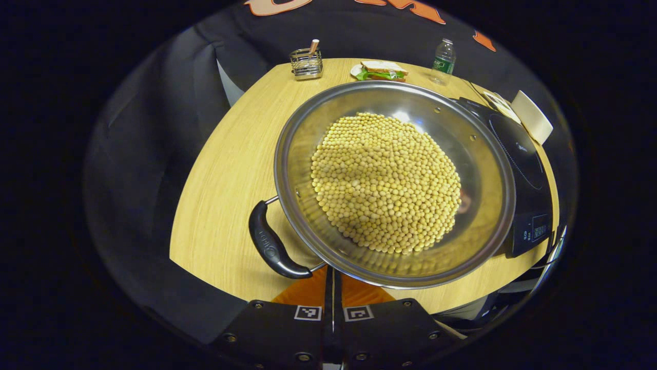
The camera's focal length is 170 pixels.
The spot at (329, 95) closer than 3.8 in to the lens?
No.
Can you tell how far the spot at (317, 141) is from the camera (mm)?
About 196 mm.
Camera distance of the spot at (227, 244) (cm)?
About 16.1 cm.
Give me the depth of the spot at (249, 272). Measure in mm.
About 146 mm.
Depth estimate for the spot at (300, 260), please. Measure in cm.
About 15.2 cm.
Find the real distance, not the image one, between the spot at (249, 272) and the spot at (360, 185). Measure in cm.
About 16.7 cm.
